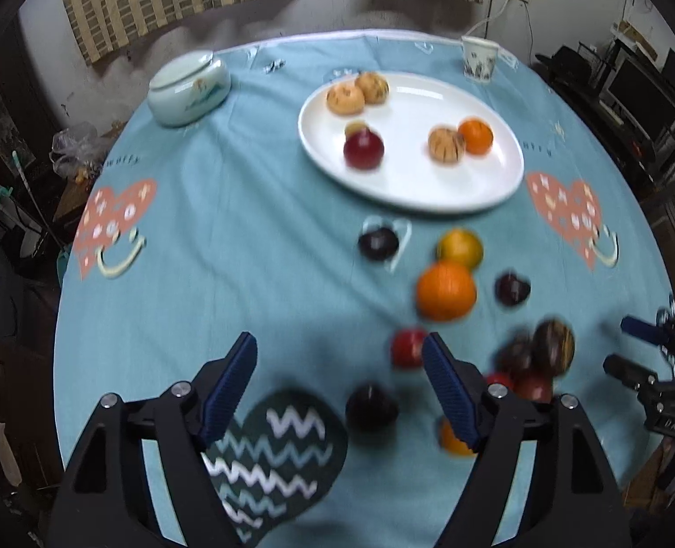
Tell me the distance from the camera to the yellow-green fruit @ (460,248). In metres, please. 0.191 m
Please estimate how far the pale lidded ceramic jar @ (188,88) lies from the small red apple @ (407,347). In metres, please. 0.396 m
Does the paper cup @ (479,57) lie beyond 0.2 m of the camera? Yes
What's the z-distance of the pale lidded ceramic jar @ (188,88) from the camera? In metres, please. 0.262 m
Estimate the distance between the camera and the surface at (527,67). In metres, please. 0.393 m
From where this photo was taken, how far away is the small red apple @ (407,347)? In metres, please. 0.170 m
